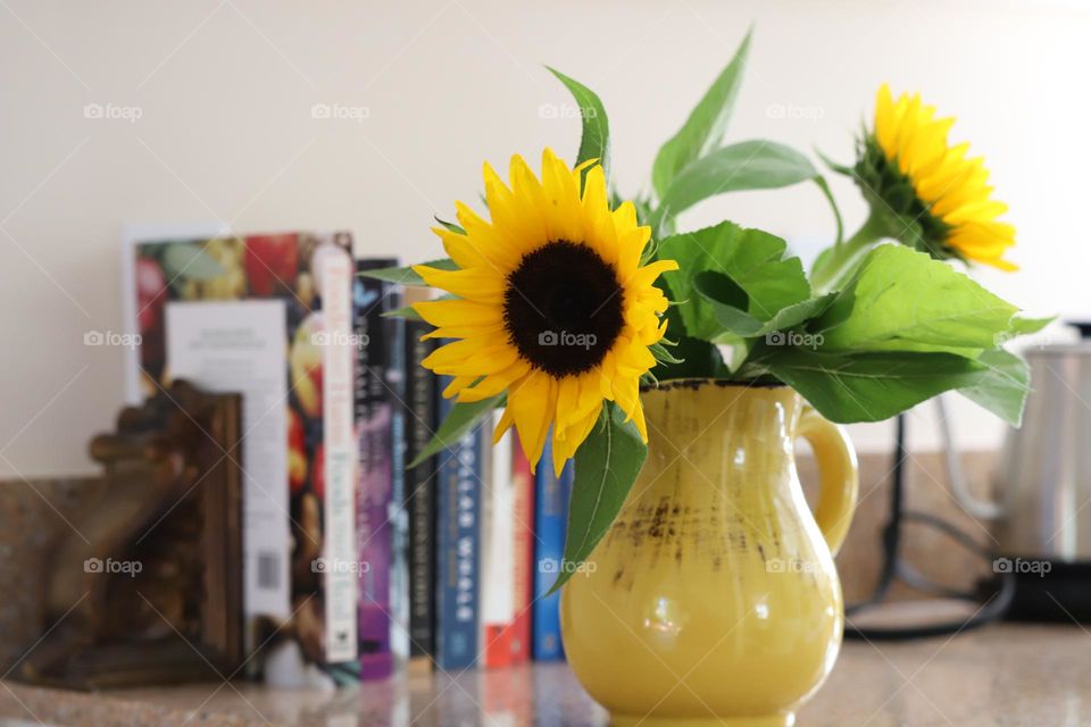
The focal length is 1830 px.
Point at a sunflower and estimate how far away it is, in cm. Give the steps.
Position in the image: (547, 306)
Opposite edges: (542, 153), (558, 471)
Span in the image = √((558 − 542)² + (471 − 153)²) = 318 px
Physical span ≈ 14.0 cm
Depth = focal length × physical span ÷ span in the image = 1830 × 14.0 ÷ 318 = 80.6 cm
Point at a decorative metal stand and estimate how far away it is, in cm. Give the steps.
Position in the image: (152, 554)
Opposite edges: (109, 686), (205, 393)
Span in the image = √((205 − 109)² + (686 − 393)²) = 308 px
Physical span ≈ 17.5 cm
Depth = focal length × physical span ÷ span in the image = 1830 × 17.5 ÷ 308 = 104.0 cm
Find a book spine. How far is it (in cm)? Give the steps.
Position in the image: (339, 454)
Opposite edges: (335, 247), (339, 662)
Span in the image = √((339 − 335)² + (662 − 247)²) = 415 px
Physical span ≈ 23.6 cm
Depth = focal length × physical span ÷ span in the image = 1830 × 23.6 ÷ 415 = 104.1 cm
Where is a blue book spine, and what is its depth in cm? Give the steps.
Position in the image: (458, 545)
Opposite edges: (449, 379), (456, 668)
Span in the image = √((456 − 449)² + (668 − 379)²) = 289 px
Physical span ≈ 16.8 cm
Depth = focal length × physical span ÷ span in the image = 1830 × 16.8 ÷ 289 = 106.4 cm
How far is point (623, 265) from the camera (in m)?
0.789
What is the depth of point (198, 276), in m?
1.069
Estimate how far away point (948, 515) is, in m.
1.376
